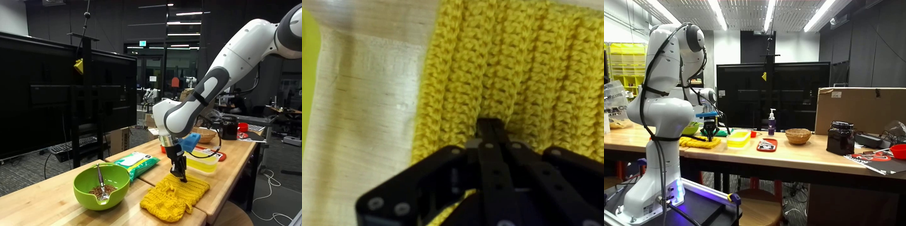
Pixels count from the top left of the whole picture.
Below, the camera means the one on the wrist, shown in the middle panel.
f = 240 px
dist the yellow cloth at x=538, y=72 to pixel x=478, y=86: 1.6 in
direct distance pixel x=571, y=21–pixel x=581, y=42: 0.6 in
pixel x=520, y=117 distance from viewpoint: 6.4 in
